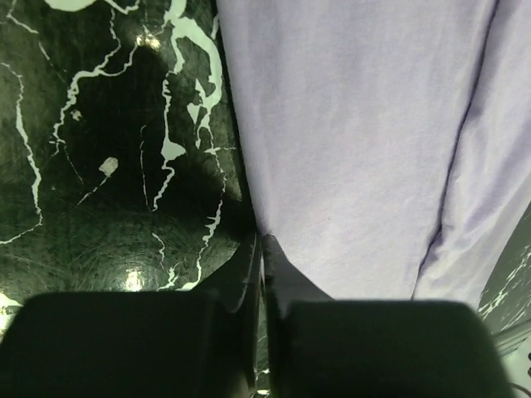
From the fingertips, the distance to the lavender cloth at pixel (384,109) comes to 8 cm.
